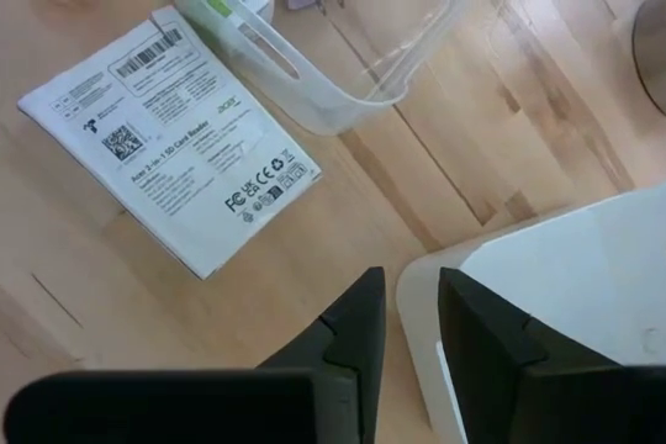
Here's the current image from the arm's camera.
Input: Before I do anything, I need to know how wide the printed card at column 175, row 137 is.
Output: About 11.4 centimeters across.
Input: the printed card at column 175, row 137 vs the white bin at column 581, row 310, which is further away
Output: The white bin, I'd say.
